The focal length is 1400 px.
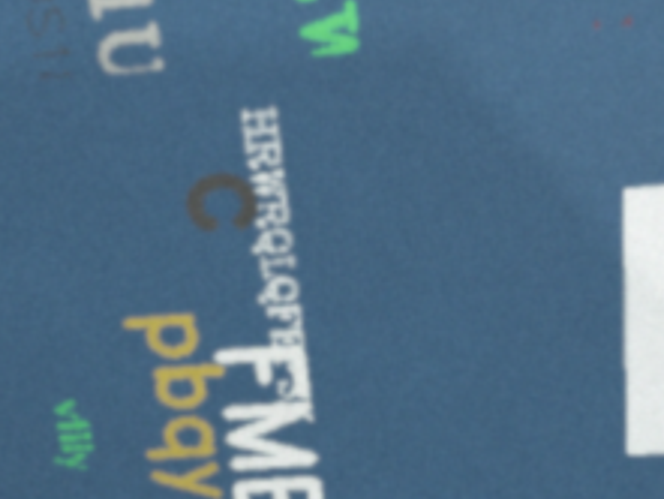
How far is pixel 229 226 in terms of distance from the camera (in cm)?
8.6

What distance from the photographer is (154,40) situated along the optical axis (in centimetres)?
8.2

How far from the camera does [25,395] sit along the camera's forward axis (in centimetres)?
9.2

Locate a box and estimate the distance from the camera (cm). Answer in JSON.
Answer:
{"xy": [259, 220], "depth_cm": 8.6}

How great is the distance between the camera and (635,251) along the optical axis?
0.086m

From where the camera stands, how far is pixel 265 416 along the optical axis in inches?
3.62

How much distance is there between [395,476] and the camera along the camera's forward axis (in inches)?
3.69
